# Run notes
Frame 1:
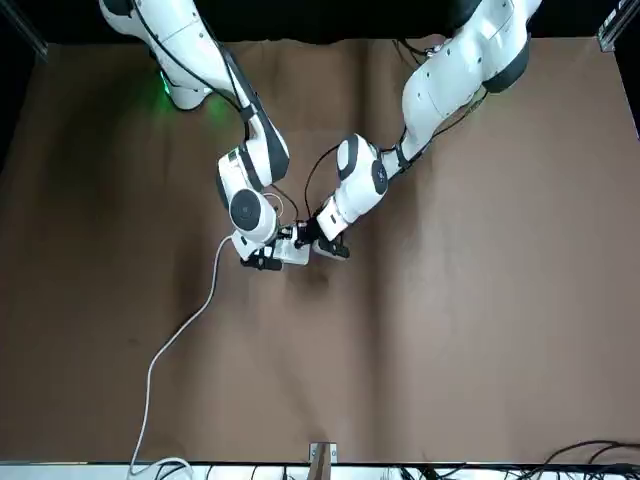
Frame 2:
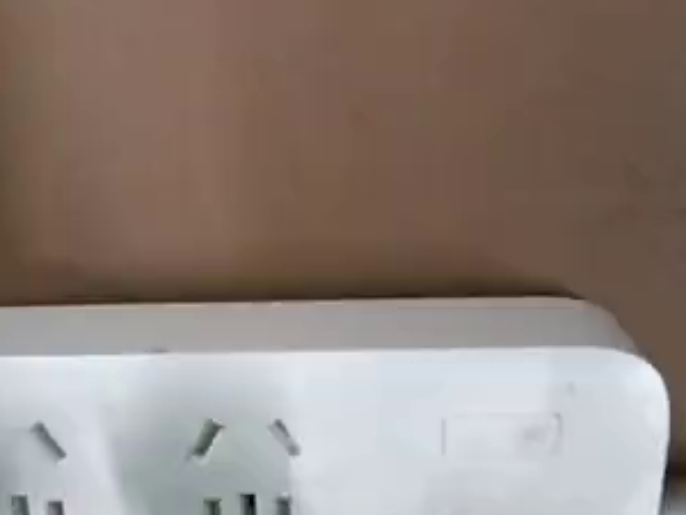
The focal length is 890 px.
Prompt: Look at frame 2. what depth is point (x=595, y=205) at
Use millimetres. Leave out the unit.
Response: 169

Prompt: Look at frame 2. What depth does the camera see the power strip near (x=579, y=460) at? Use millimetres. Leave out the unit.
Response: 151

